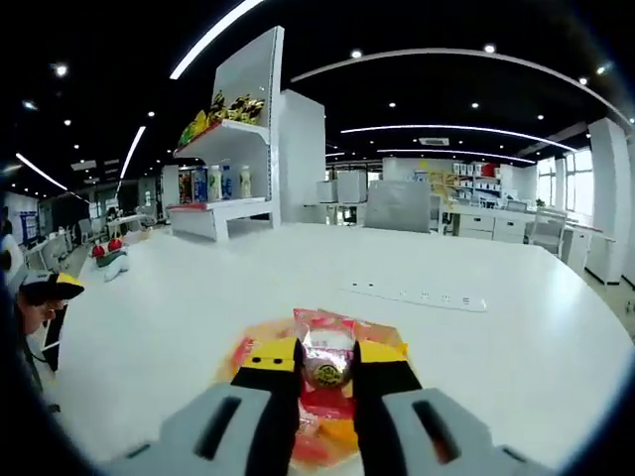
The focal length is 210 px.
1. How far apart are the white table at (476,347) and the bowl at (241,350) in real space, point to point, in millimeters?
I get 303 mm.
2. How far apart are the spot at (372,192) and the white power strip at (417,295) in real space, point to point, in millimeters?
I get 1157 mm.
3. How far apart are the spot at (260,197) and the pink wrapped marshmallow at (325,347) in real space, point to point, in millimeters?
I get 989 mm.
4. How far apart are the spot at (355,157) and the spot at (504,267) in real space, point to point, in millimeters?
I get 5190 mm.
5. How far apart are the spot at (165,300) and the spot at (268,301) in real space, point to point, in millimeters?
I get 237 mm.
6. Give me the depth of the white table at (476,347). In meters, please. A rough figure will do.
Looks like 0.20 m.
